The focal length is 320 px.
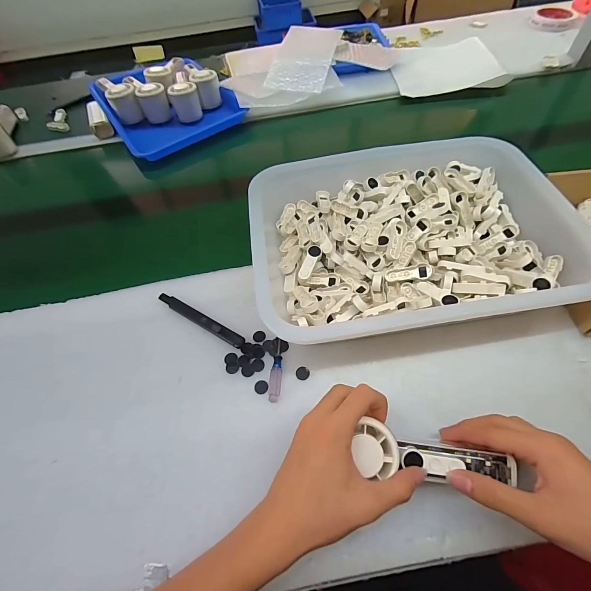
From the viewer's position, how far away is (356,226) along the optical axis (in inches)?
15.72

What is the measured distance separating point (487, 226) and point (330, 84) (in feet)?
1.54

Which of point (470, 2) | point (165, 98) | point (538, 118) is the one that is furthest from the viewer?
point (470, 2)

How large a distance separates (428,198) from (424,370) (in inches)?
8.80

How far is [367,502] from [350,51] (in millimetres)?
845

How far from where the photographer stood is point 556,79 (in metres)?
0.71

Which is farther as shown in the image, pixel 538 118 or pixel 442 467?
pixel 538 118

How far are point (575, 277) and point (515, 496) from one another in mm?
229

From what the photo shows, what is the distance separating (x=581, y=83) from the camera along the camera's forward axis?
716mm

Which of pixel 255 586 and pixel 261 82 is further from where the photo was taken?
pixel 261 82

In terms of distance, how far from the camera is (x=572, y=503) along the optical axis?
215 mm

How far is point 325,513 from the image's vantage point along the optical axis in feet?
0.72

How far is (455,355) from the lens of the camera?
1.186ft

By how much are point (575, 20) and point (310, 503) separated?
3.839 feet

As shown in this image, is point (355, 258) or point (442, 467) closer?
point (442, 467)

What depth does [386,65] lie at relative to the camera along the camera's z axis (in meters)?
0.72

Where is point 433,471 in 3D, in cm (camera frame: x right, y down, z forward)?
(11.1, 14.1, 25.8)

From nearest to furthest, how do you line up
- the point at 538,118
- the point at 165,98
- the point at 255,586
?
the point at 255,586 → the point at 165,98 → the point at 538,118

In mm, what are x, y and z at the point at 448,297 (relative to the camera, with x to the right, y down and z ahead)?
(163, 2, 344)

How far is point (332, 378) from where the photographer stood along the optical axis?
1.167 ft

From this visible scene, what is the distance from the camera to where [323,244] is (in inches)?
15.53

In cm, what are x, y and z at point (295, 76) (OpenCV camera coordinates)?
(0.0, -45.8, 67.4)

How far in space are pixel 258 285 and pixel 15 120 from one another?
84.7 cm
